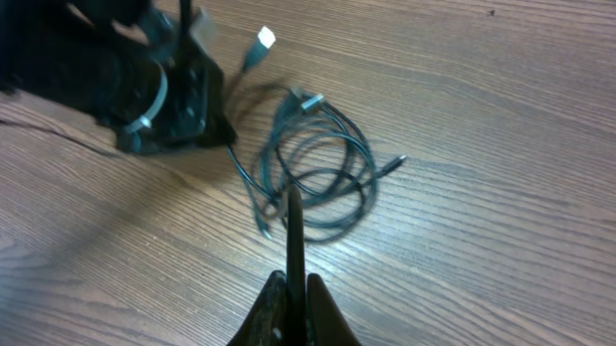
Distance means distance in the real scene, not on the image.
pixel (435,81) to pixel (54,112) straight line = 52 centimeters.
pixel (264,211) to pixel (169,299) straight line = 14 centimeters.
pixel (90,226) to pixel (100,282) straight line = 7 centimeters.
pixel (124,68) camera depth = 21 centimeters.
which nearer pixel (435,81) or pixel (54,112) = Pixel (435,81).
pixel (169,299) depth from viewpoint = 36 centimeters.
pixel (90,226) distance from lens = 40 centimeters.
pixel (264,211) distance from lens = 37 centimeters.
